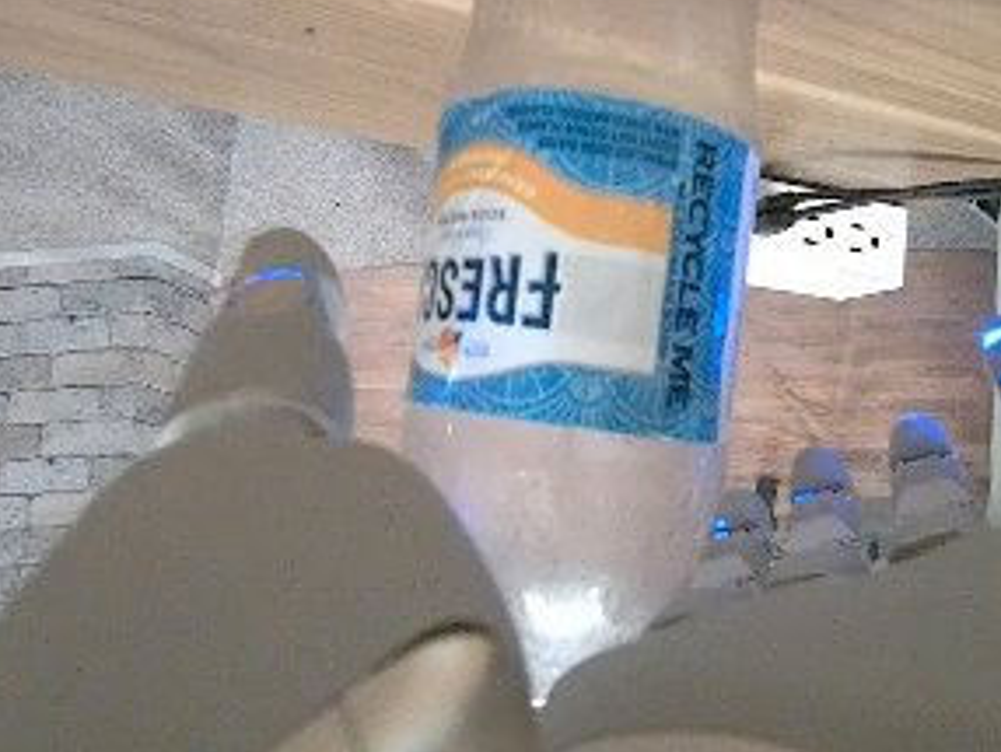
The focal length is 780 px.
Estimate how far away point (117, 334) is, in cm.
45.3
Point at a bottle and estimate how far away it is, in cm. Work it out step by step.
Location: (600, 169)
Opposite edges: (439, 182), (749, 218)
Apparent size = √((749 − 439)² + (218 − 182)²) = 312 px
Physical size ≈ 5.6 cm
Distance = focal length × physical size / apparent size = 780 × 5.6 / 312 = 14.0 cm
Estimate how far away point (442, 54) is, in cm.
33.3
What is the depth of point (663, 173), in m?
0.13
